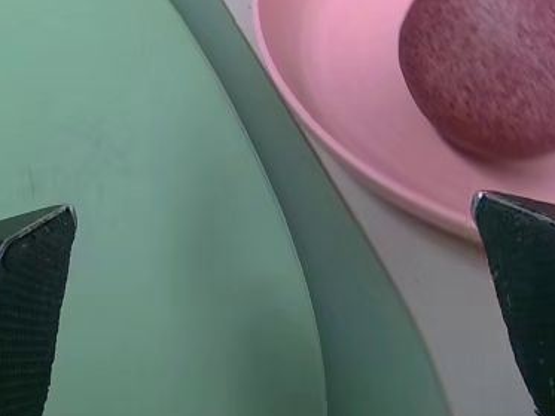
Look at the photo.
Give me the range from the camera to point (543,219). About 8.6 cm
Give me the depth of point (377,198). About 18.5 cm
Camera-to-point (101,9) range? About 22.8 cm
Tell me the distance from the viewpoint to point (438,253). About 17.7 cm
